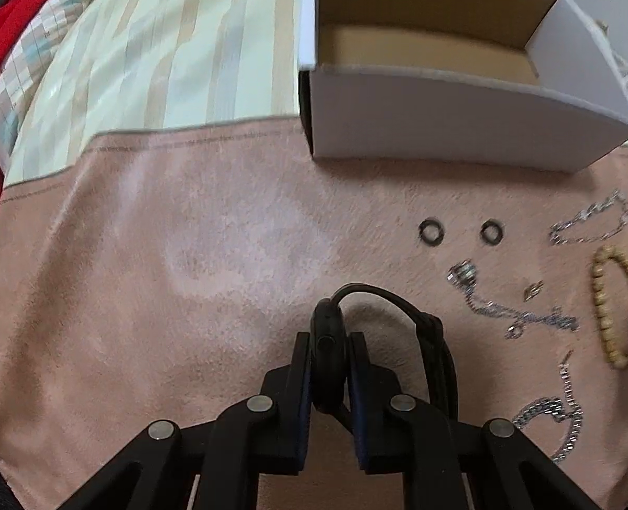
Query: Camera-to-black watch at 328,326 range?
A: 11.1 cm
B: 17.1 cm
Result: A
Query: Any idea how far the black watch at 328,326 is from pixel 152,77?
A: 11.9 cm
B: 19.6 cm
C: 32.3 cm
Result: B
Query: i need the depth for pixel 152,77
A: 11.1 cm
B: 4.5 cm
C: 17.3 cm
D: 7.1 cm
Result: C
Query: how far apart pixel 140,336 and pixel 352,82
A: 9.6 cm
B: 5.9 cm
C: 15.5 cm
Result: C
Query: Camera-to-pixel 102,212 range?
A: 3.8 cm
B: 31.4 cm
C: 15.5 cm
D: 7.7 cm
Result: C
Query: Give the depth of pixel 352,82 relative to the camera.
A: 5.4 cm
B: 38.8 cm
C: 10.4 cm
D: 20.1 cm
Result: C
